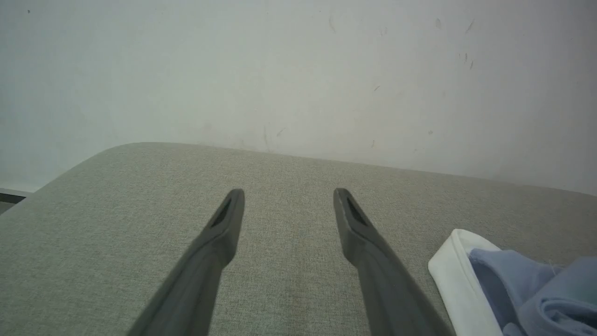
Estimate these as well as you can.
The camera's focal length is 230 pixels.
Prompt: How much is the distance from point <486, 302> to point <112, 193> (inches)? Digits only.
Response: 16.2

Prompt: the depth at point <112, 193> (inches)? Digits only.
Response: 11.4

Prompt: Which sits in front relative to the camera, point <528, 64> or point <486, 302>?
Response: point <486, 302>

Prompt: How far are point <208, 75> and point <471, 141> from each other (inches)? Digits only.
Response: 24.8

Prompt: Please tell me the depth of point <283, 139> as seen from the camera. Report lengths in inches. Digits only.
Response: 22.5

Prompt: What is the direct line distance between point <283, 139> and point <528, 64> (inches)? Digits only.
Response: 21.3

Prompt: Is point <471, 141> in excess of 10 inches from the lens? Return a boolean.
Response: true

